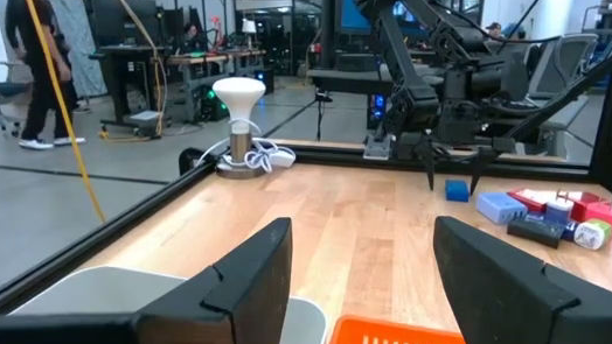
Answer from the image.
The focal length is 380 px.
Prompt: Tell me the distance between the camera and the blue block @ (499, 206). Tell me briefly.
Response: Roughly 21.1 inches.

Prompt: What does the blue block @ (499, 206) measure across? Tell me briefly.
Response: The blue block @ (499, 206): about 2.3 inches.

